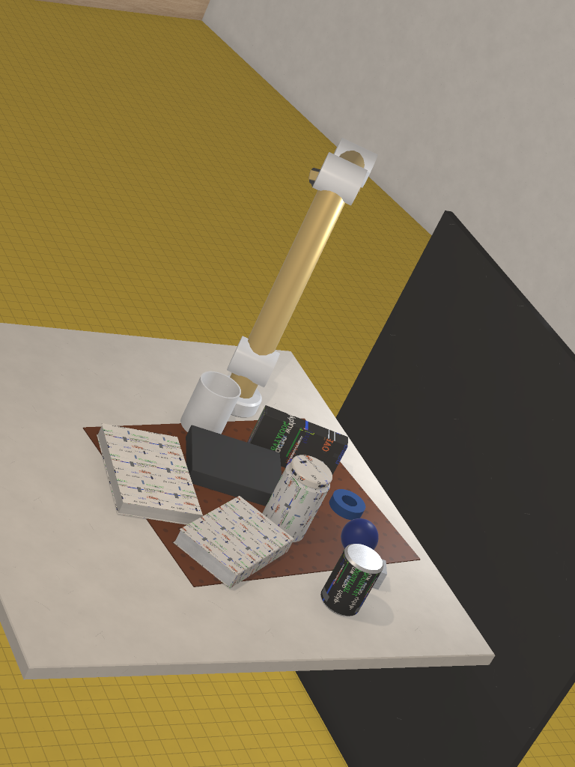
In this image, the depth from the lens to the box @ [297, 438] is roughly 3.17m.
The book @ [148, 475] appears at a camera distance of 2.96m.
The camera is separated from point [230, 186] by 5.92m.
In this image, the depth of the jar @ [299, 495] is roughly 2.95m.
